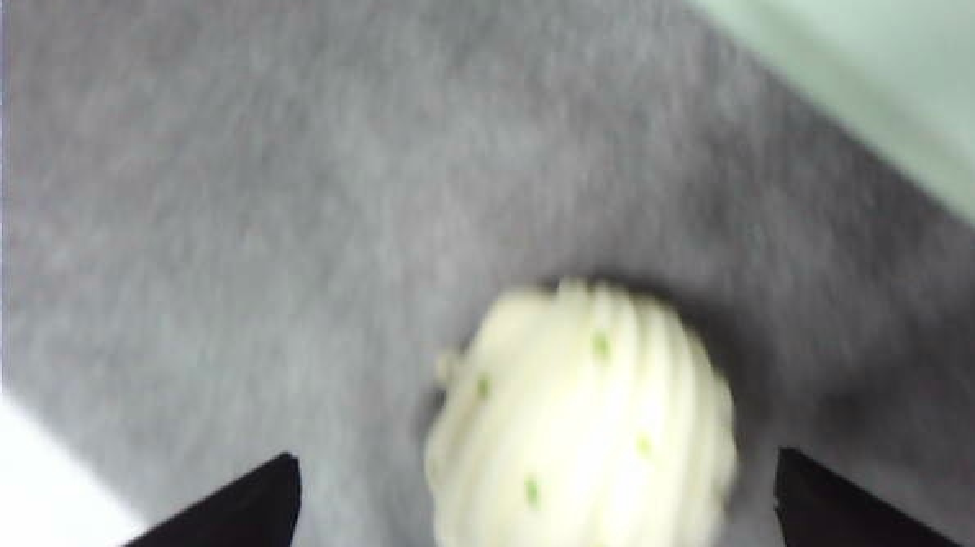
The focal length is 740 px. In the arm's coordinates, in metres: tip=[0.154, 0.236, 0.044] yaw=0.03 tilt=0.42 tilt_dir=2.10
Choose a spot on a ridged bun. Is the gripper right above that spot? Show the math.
Ridged bun: at (582, 454)
Spot straight below the gripper: (543, 476)
Offset right in the image ≈ 0.007 m
Offset up in the image ≈ 0.006 m
Image right, in the arm's axes = (cos(yaw), sin(yaw)) = (cos(0.03), sin(0.03)) = (1.000, 0.030)
Image up, in the arm's axes = (-sin(yaw), cos(yaw)) = (-0.030, 1.000)
Move = offset right × image right + offset up × image up = 0.007 × (1.000, 0.030) + 0.006 × (-0.030, 1.000) = (0.007, 0.006) m
Goal = tip + move = (0.154, 0.236) + (0.007, 0.006) = (0.161, 0.242) m
Length of the move = √(0.007² + 0.006²) = 0.009 m
Lined up (within 0.02 m)? 0.009 < 0.02, so yes
